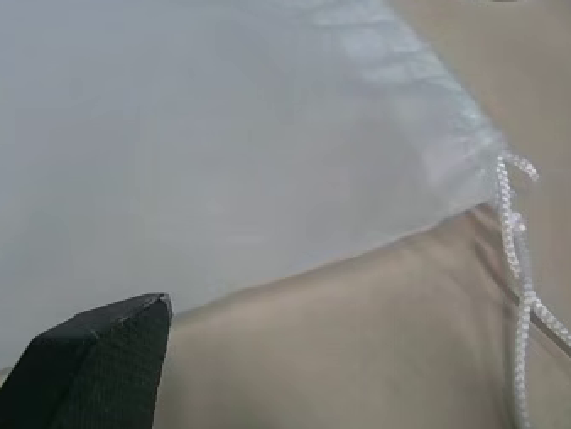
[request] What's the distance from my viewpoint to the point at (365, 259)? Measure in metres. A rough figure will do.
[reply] Approx. 0.16 metres
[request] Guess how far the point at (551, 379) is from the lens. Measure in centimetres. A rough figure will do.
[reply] Approx. 14 centimetres
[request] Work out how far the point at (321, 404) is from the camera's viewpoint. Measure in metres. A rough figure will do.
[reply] Approx. 0.13 metres
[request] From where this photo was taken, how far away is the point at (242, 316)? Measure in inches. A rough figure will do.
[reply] Approx. 6 inches
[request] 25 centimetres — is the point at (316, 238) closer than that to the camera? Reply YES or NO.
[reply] YES
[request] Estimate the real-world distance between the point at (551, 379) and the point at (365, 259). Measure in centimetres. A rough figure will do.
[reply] Approx. 5 centimetres
